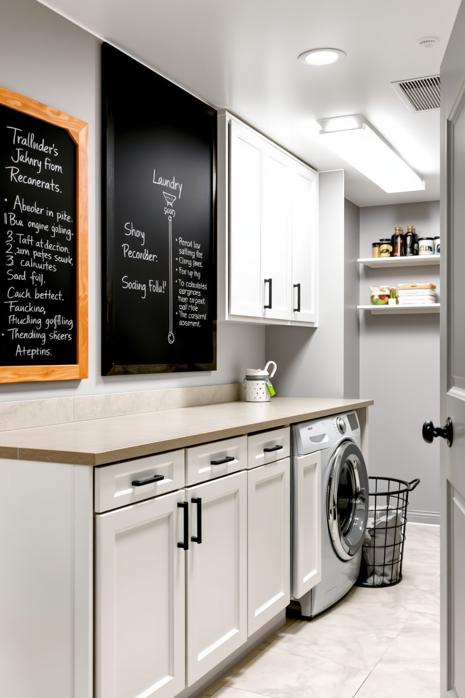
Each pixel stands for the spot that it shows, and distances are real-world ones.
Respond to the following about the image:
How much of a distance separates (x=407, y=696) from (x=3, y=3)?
264 cm

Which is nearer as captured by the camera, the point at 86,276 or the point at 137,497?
the point at 137,497

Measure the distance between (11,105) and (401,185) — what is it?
279cm

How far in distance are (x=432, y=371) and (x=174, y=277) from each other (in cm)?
254

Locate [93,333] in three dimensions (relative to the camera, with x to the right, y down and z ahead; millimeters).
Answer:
(-517, -58, 2414)

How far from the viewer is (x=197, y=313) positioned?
3.04m

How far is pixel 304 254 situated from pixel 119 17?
1.91 metres

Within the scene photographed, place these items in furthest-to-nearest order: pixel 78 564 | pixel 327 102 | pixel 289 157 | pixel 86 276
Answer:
pixel 289 157
pixel 327 102
pixel 86 276
pixel 78 564

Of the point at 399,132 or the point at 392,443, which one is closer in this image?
the point at 399,132

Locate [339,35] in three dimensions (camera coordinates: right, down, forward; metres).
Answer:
(0.39, -1.15, 2.38)

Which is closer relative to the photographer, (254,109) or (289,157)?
(254,109)

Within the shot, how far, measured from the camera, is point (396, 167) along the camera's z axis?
3754 millimetres

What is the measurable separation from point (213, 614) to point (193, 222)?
1.68 m

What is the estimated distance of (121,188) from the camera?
254 centimetres

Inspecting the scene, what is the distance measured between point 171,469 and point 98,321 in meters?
0.77

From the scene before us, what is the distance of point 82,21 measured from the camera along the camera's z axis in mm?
2277

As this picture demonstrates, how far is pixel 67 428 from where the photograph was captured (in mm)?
2135

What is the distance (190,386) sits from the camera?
315 centimetres

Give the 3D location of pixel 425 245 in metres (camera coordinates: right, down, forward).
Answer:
(1.36, -0.72, 4.55)

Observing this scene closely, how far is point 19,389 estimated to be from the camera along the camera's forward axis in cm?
209

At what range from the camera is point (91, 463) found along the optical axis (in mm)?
1573

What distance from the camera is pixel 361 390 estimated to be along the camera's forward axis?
16.2 ft

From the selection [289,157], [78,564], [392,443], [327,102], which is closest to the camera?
[78,564]
